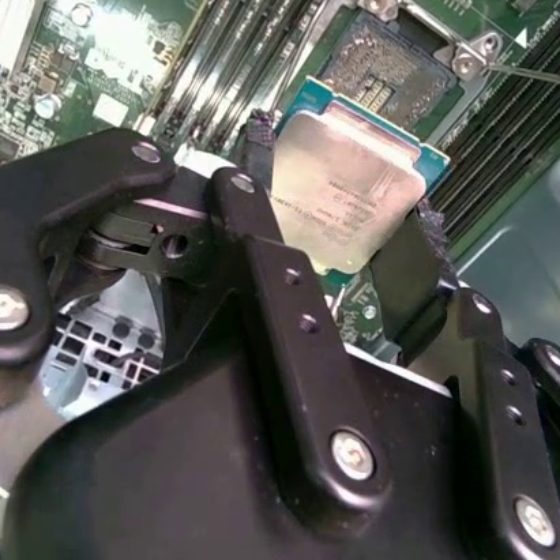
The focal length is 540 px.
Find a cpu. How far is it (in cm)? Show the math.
Location: (352, 179)
Edges: (274, 145), (401, 222)
Size in the image = √((401 − 274)² + (222 − 145)²) = 149 px
Physical size ≈ 4.2 cm
Distance = focal length × physical size / size in the image = 540 × 4.2 / 149 = 15.2 cm
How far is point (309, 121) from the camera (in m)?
0.135
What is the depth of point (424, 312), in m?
0.128
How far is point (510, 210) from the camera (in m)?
0.265
